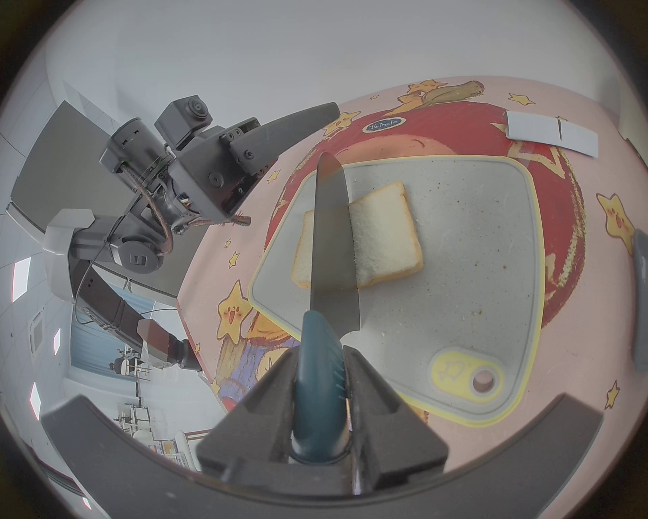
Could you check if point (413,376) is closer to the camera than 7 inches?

Yes

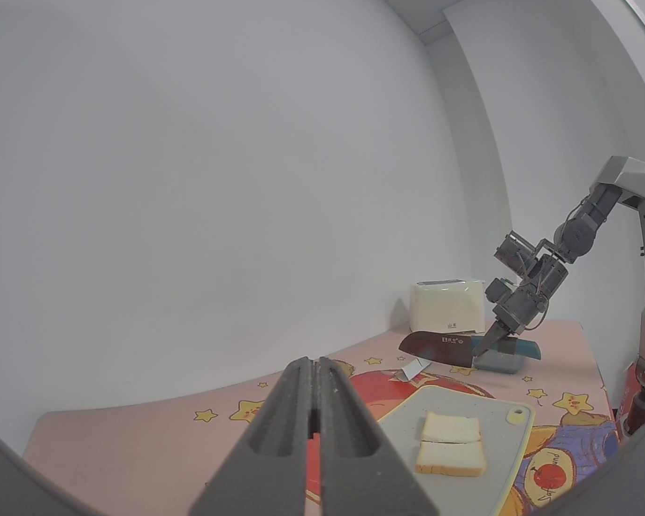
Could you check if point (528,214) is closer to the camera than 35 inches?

No

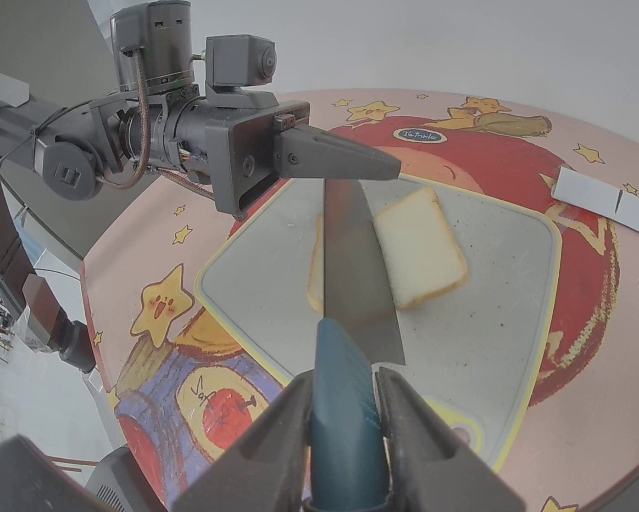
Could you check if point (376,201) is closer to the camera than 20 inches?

Yes

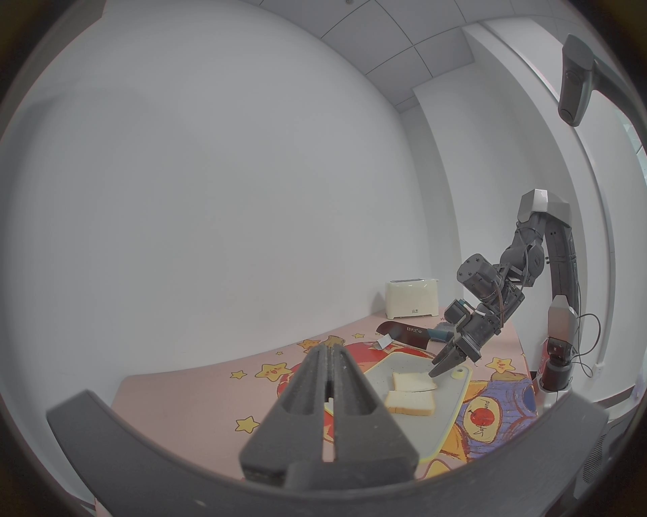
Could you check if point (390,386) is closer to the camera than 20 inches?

Yes

